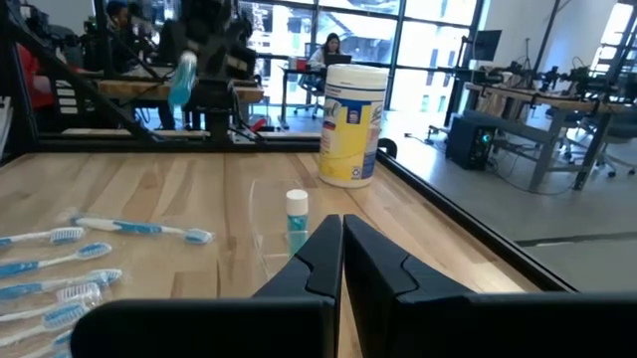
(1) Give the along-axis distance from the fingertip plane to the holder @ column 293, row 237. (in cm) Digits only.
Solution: 21
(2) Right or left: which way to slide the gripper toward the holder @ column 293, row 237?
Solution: left
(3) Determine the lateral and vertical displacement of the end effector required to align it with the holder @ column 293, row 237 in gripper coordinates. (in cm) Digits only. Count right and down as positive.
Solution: (-4, 13)
